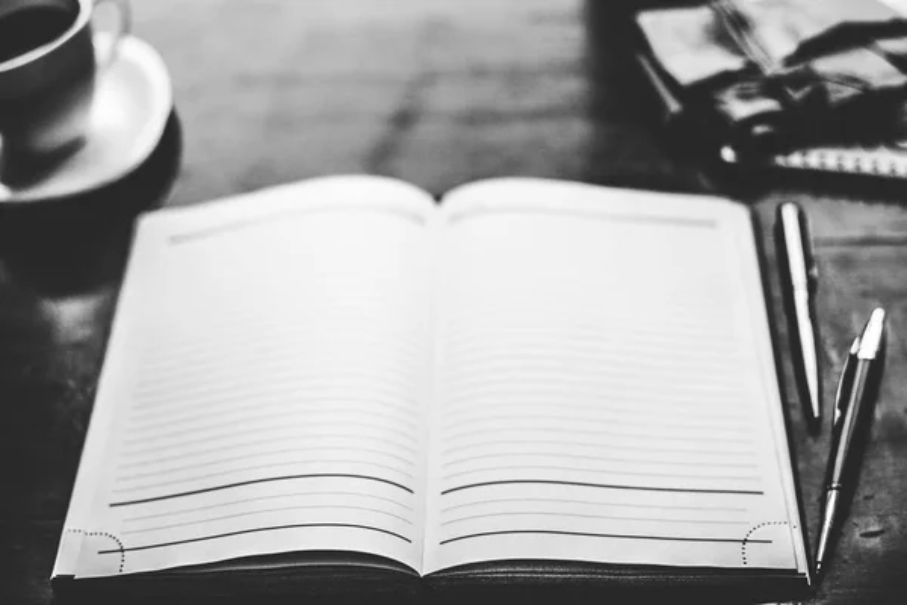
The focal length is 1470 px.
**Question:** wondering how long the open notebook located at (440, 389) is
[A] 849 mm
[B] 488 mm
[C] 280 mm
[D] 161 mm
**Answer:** [C] 280 mm

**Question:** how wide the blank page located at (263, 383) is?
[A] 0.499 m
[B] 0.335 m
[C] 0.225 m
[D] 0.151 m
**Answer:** [D] 0.151 m

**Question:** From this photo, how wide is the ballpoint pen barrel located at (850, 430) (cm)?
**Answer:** 1.1 cm.

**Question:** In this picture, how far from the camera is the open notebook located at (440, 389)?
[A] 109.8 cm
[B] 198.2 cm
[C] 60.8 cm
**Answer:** [C] 60.8 cm

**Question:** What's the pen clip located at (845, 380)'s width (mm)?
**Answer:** 5 mm.

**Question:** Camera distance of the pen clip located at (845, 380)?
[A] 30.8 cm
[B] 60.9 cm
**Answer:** [B] 60.9 cm

